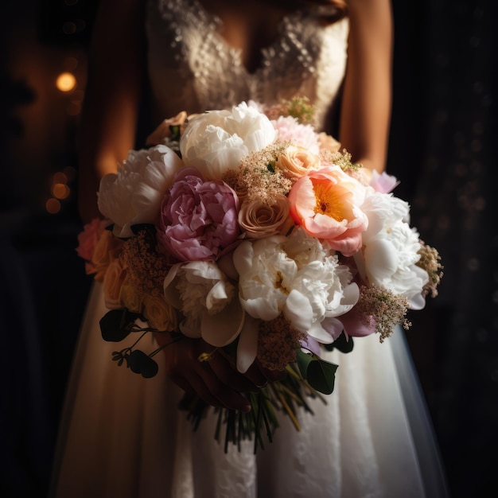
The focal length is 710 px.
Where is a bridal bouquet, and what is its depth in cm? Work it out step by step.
Position in the image: (253, 251)
Opposite edges: (87, 226), (434, 293)
Apparent span = sqrt((434 - 87)**2 + (293 - 226)**2) = 353 px
Physical span ~ 38.2 cm
Depth = focal length * physical span / apparent span = 710 * 38.2 / 353 = 76.8 cm
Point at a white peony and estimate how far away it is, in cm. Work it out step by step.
Position in the image: (295, 283)
Opposite edges: (235, 251), (348, 310)
Apparent span = sqrt((348 - 235)**2 + (310 - 251)**2) = 127 px
Physical span ~ 13.0 cm
Depth = focal length * physical span / apparent span = 710 * 13.0 / 127 = 72.7 cm
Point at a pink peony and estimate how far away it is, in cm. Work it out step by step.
Position in the image: (197, 218)
Opposite edges: (192, 260), (201, 175)
Apparent span = sqrt((201 - 192)**2 + (260 - 175)**2) = 85 px
Physical span ~ 9.0 cm
Depth = focal length * physical span / apparent span = 710 * 9.0 / 85 = 75.2 cm
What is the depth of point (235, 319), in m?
0.757
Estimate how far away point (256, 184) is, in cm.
74.2
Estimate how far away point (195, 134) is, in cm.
79.1
